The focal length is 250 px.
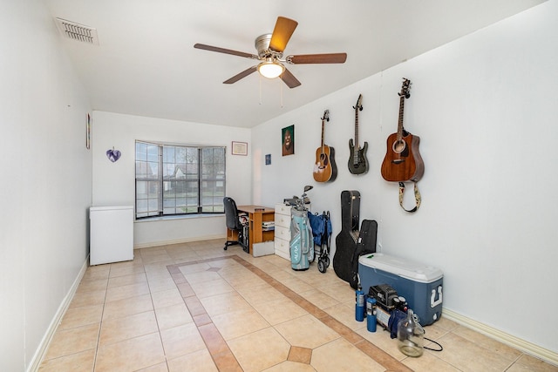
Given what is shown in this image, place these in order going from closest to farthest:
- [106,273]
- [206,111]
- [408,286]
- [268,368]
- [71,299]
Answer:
[268,368], [408,286], [71,299], [106,273], [206,111]

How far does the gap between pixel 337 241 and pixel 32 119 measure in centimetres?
316

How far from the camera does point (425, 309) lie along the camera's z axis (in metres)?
2.20

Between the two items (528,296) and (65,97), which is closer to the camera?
(528,296)

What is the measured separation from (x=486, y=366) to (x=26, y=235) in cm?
322

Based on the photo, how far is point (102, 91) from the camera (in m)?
3.62

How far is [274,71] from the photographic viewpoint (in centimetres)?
222

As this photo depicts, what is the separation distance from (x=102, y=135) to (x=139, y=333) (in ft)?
12.5

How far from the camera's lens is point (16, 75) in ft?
4.81

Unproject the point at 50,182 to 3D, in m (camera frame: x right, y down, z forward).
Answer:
(-1.89, -0.03, 2.07)

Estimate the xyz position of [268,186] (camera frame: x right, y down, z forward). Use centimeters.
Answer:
(-21, 2, 530)

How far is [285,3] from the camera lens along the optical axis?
1815 mm

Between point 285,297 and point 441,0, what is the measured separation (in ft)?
9.72

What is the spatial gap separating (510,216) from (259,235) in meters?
3.30

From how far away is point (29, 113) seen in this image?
5.40ft

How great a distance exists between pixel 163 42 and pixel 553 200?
11.2ft

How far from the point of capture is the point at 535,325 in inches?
73.9

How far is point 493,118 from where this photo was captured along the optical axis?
2.09 meters

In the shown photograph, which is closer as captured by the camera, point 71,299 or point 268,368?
point 268,368

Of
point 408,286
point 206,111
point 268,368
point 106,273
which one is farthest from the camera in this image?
point 206,111

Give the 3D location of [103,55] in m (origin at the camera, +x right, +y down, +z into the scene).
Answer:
(-1.80, -1.34, 2.59)

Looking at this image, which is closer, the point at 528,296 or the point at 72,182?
the point at 528,296

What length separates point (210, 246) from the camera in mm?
5027
